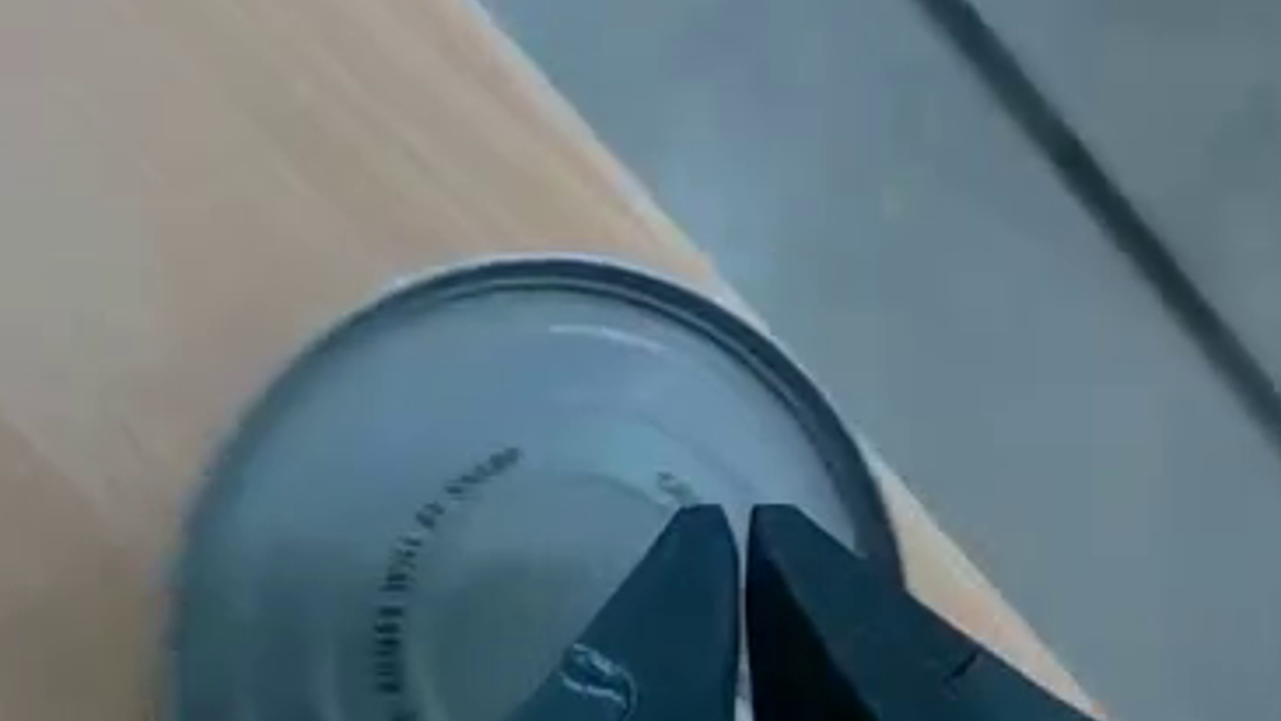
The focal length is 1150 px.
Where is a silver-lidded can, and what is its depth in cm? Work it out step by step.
Location: (467, 453)
Edge pixels: (174, 639), (792, 365)
Span in the image = √((792 - 174)² + (639 - 365)²) = 676 px
Real span ≈ 7.5 cm
Depth = focal length · real span / span in the image = 1150 · 7.5 / 676 = 12.8 cm
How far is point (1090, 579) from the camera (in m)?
1.418
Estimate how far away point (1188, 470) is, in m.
1.520
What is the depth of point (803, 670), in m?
0.081
